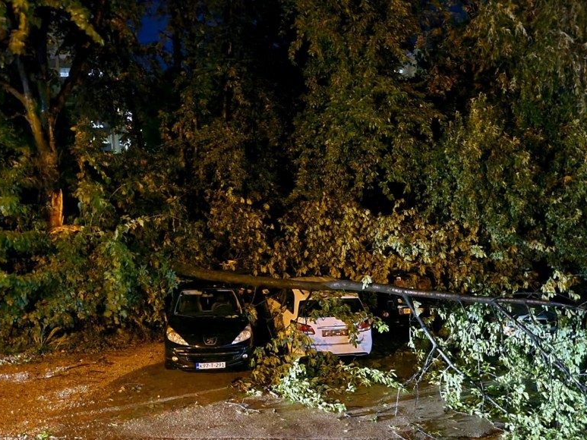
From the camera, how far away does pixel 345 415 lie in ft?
25.6

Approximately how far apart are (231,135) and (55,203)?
3.47 meters

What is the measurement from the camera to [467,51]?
1170 centimetres

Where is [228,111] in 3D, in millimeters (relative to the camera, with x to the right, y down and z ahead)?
(-1413, -2388, 12451)

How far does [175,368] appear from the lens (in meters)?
9.35

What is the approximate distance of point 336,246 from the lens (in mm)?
9610

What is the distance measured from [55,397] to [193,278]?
3.06 metres

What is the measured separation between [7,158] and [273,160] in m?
4.93

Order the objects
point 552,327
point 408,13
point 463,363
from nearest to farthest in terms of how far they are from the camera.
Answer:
point 552,327 → point 463,363 → point 408,13

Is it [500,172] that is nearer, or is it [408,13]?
[500,172]

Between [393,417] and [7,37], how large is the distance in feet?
29.1

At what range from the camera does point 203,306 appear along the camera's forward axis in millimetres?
10472

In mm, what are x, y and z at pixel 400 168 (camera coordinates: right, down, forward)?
(1960, -952, 10324)

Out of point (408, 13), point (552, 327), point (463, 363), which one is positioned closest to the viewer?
point (552, 327)

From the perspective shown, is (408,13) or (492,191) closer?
(492,191)

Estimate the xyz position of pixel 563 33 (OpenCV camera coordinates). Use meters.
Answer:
(4.76, -3.30, 9.89)

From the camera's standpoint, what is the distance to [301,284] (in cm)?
881

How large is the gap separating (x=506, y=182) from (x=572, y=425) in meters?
4.20

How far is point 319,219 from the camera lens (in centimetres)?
982

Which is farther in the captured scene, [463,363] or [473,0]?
[473,0]

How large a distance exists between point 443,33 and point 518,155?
4.18 m

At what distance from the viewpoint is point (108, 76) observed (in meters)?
12.3

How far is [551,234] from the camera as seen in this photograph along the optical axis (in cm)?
971
